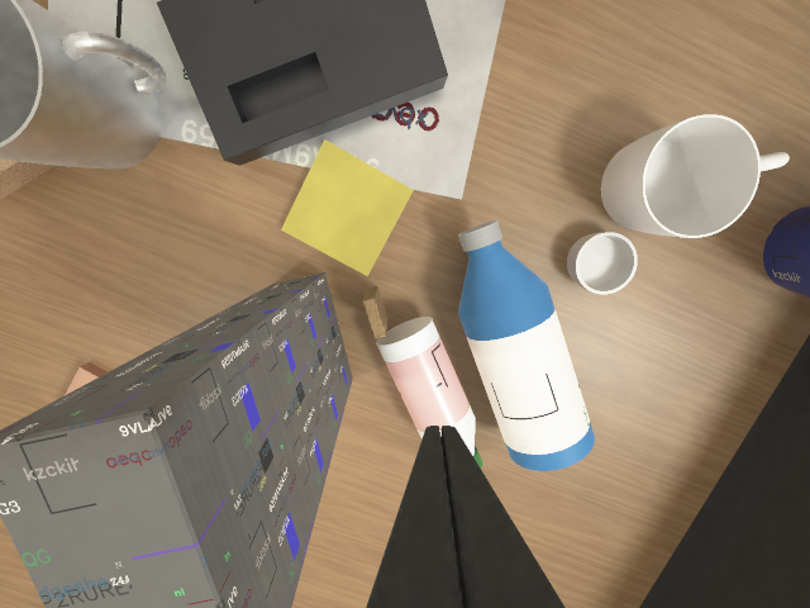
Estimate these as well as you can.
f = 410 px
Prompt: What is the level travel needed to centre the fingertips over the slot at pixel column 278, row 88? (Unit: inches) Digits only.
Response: 6.8

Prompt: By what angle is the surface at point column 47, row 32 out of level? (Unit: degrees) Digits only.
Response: 89

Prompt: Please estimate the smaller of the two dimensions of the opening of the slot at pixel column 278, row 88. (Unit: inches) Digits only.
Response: 1.0

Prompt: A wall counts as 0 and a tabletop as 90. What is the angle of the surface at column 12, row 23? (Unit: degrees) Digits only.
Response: 2

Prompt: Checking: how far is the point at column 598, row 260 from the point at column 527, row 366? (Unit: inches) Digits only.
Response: 4.7

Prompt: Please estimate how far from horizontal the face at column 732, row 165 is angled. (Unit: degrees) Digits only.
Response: 88

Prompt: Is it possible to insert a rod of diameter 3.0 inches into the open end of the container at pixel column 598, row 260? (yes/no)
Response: No

